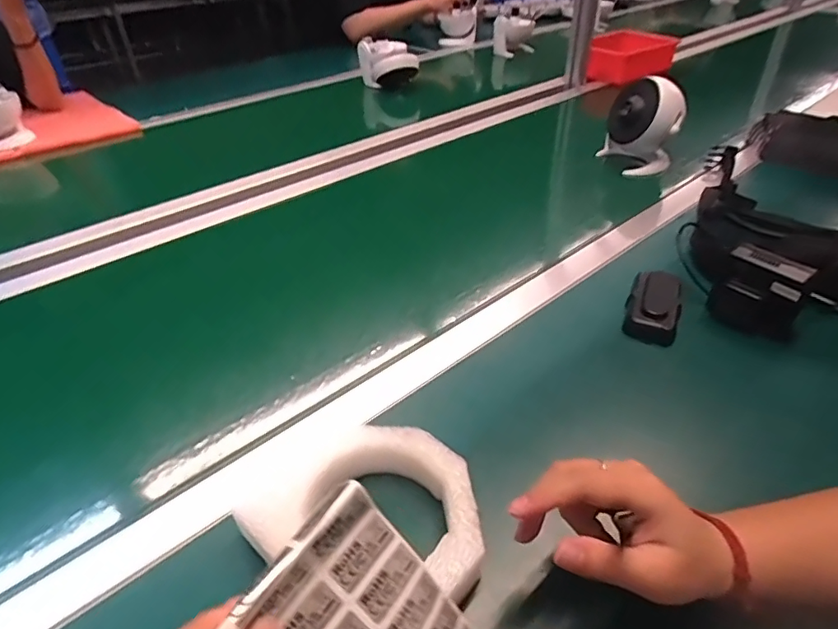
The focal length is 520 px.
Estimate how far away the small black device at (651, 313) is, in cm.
55.8
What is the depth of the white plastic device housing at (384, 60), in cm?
129.5
